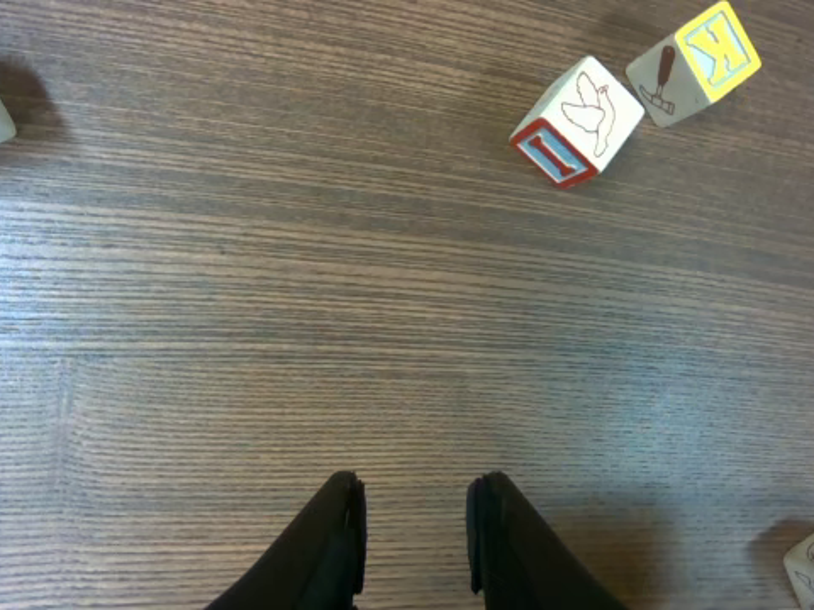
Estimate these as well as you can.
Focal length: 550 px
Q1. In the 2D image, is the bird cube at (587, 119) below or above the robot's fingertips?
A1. above

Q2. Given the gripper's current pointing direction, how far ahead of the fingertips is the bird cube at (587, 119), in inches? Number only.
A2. 5.0

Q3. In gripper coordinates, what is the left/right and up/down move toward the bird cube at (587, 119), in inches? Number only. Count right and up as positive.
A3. +2.2, +1.8

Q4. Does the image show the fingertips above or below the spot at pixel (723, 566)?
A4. above

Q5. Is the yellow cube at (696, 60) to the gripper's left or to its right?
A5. right

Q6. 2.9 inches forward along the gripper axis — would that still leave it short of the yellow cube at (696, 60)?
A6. yes

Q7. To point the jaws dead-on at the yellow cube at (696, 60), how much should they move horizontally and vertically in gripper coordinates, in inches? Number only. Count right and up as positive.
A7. +3.9, +2.6

